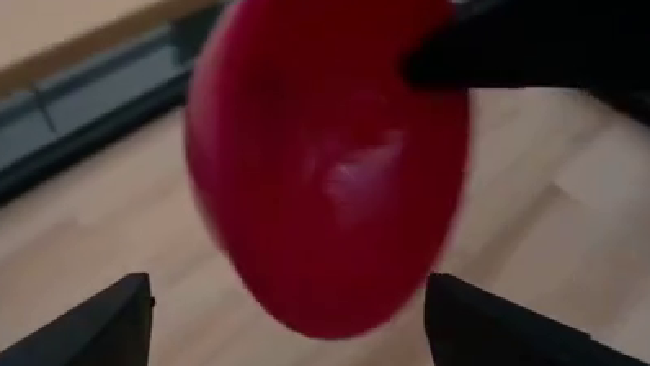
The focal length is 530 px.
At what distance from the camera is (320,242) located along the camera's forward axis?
17.3 cm

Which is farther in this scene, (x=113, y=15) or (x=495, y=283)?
(x=113, y=15)

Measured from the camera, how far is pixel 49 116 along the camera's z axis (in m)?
0.40

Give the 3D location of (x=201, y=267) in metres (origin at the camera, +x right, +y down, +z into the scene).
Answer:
(-0.086, 0.058, 0.356)

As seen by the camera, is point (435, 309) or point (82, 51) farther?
point (82, 51)

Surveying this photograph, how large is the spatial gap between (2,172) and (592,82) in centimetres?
36.9

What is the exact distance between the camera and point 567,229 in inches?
16.81

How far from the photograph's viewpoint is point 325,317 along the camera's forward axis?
0.16 metres

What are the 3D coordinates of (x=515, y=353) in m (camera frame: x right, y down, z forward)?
(0.027, 0.025, 0.080)

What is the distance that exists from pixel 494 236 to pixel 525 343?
34.8 centimetres

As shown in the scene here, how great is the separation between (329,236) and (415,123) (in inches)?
2.16

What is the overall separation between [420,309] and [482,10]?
9.27 inches

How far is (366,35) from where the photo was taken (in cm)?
18.1

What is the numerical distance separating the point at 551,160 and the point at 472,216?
0.330ft

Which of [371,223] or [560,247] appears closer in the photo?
[371,223]

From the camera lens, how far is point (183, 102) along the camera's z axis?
454 millimetres

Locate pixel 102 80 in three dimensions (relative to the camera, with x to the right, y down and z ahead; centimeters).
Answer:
(-19.2, -8.9, 43.9)

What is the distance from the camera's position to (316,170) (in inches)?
7.10

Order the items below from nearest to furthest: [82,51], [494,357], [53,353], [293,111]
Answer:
[53,353]
[494,357]
[293,111]
[82,51]

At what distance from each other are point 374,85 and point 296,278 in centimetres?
7.6

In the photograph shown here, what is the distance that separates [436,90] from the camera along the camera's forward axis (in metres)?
0.20

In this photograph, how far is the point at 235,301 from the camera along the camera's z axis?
345mm

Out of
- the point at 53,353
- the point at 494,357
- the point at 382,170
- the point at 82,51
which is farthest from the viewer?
the point at 82,51
